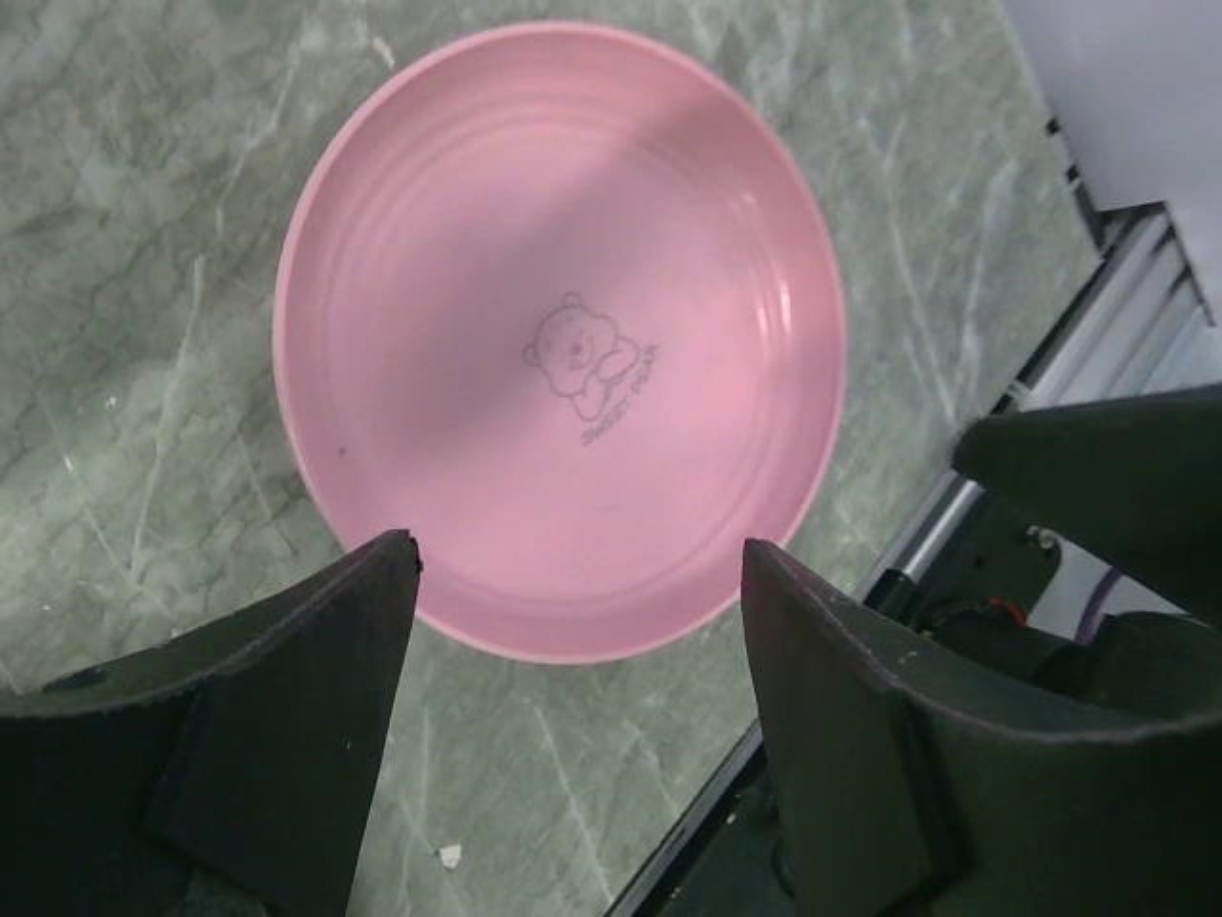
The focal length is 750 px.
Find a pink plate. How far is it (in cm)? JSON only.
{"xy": [558, 335], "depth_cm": 26.0}
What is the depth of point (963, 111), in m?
0.34
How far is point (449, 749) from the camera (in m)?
0.26
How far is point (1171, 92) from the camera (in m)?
0.37
